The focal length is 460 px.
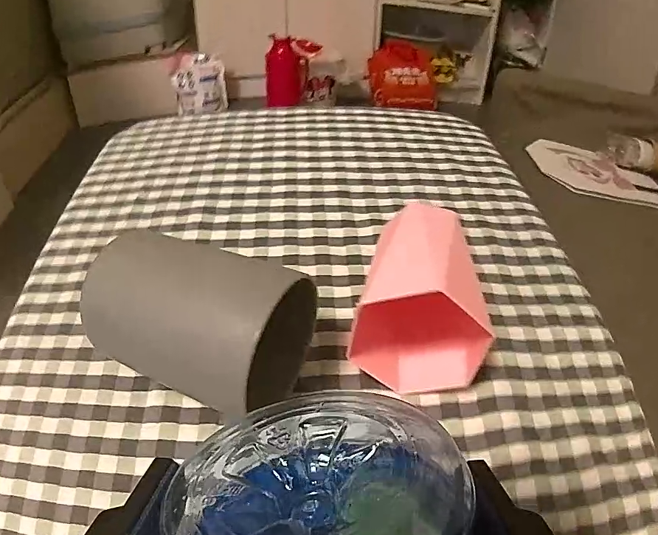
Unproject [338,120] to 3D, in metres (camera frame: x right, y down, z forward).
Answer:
(0.010, -0.151, 0.450)

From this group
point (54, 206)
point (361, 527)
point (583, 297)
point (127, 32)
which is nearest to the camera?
point (361, 527)

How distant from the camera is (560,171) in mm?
825

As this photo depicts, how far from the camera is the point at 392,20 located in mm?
1722

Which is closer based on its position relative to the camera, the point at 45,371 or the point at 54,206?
the point at 45,371

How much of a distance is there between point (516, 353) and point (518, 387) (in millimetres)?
24

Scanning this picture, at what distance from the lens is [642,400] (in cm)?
45.7

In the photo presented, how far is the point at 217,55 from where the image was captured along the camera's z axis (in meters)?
1.672

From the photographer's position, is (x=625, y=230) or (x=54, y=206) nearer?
(x=625, y=230)

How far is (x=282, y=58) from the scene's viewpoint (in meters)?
1.366

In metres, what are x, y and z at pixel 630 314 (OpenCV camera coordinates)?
(0.440, 0.049, 0.557)

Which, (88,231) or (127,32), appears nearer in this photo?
(88,231)

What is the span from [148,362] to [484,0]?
6.659ft

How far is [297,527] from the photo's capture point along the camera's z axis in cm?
7.5

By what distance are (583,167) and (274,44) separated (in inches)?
39.68

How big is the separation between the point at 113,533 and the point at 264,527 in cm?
3.1

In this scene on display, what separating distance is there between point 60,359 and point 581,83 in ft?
3.635

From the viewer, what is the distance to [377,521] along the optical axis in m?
0.075

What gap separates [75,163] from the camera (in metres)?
1.459

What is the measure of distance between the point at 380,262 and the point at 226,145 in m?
0.252

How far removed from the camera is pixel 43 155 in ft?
4.863

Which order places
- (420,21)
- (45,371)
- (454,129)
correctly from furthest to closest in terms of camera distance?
1. (420,21)
2. (454,129)
3. (45,371)

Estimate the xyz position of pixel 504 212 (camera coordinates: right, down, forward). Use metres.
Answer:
(0.139, -0.048, 0.345)
